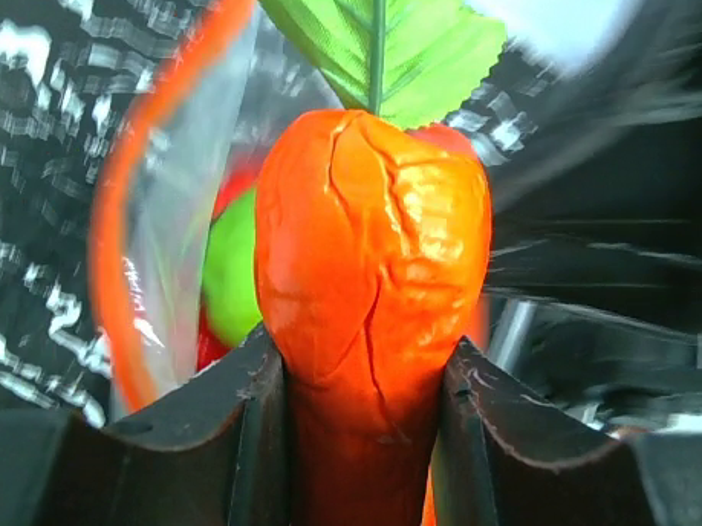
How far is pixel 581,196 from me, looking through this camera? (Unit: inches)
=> The distance between the lens and pixel 581,196 is 5.5 in.
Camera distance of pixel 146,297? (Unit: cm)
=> Seen from the camera, pixel 146,297 lies at a depth of 37.3 cm.
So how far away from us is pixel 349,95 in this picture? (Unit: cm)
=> From the viewpoint of this photo, pixel 349,95 is 10.0 cm away.
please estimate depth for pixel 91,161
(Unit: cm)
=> Pixel 91,161 lies at roughly 38.1 cm from the camera.
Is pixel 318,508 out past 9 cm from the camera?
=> Yes
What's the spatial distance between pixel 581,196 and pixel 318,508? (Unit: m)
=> The actual distance between pixel 581,196 and pixel 318,508 is close to 0.091 m.
